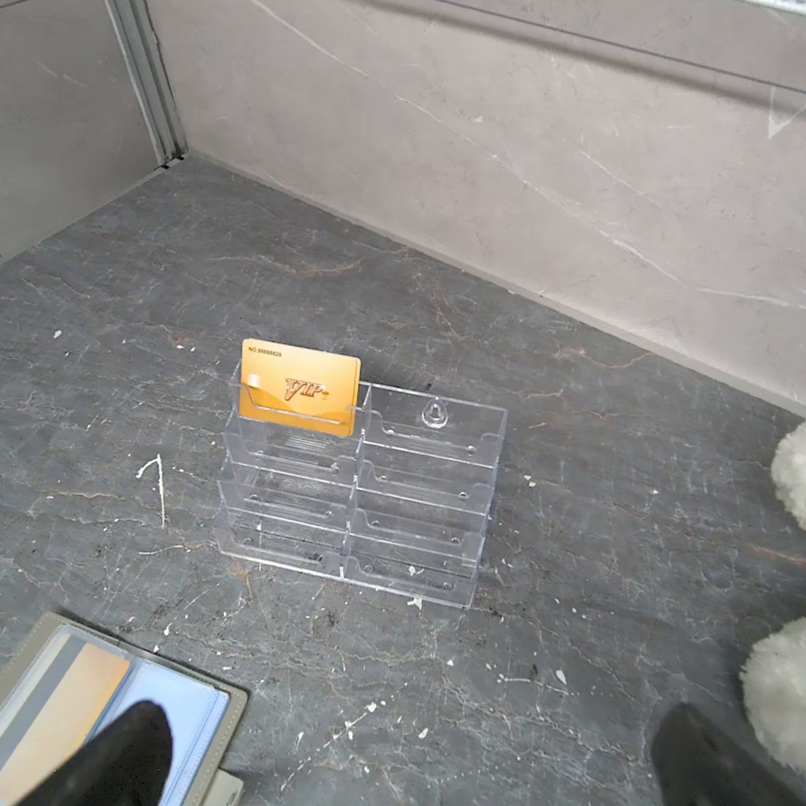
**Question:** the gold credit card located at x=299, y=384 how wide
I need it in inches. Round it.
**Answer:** 2in wide.

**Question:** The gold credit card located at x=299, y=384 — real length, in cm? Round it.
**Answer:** Roughly 9cm at its longest.

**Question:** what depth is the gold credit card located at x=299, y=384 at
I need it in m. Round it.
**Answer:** About 0.37m from the camera.

